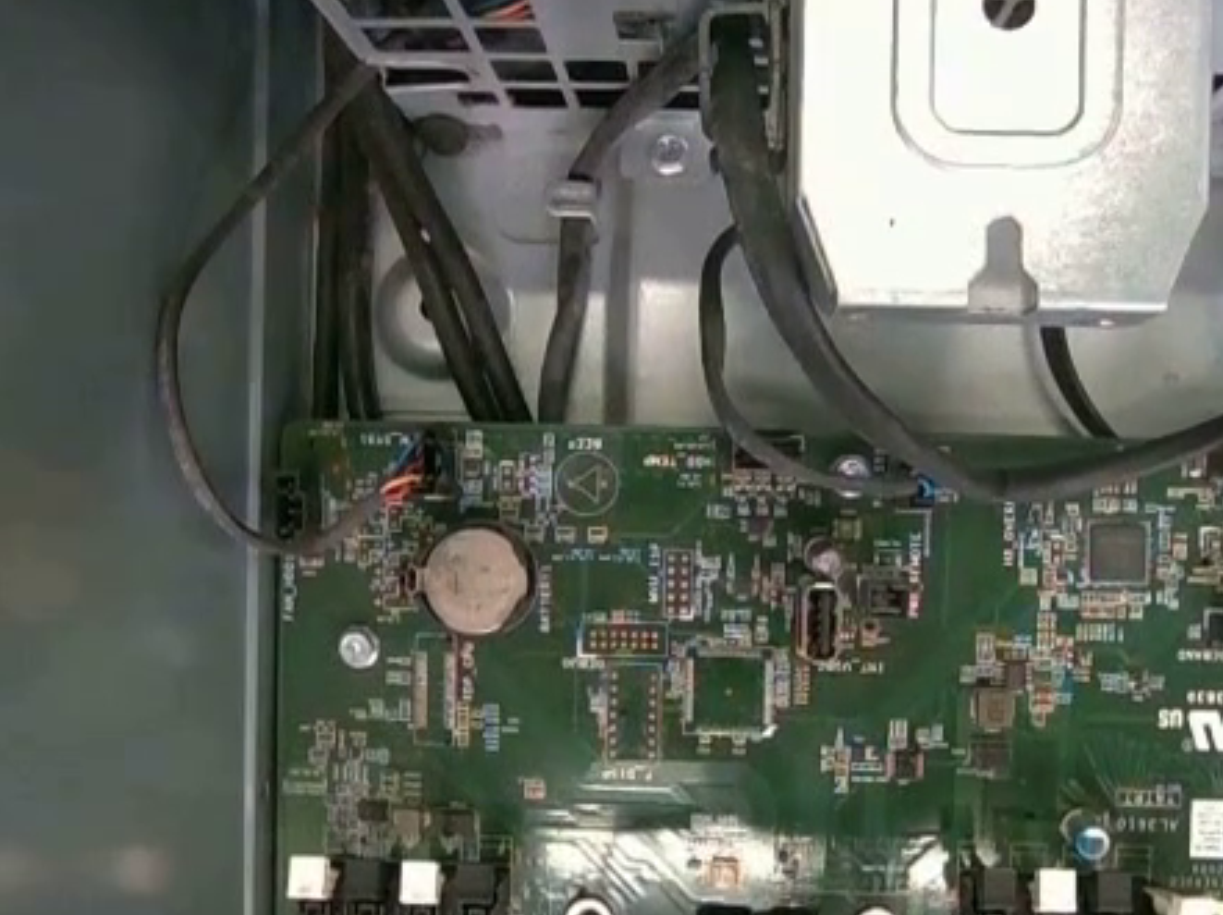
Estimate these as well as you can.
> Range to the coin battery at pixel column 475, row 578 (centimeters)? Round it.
From the lens, the coin battery at pixel column 475, row 578 is about 21 centimeters away.
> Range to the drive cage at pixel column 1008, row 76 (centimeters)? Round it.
From the lens, the drive cage at pixel column 1008, row 76 is about 13 centimeters away.
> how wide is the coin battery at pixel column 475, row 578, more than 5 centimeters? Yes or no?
No.
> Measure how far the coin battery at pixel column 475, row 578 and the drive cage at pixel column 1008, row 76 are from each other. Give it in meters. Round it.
From the coin battery at pixel column 475, row 578 to the drive cage at pixel column 1008, row 76 it is 0.13 meters.
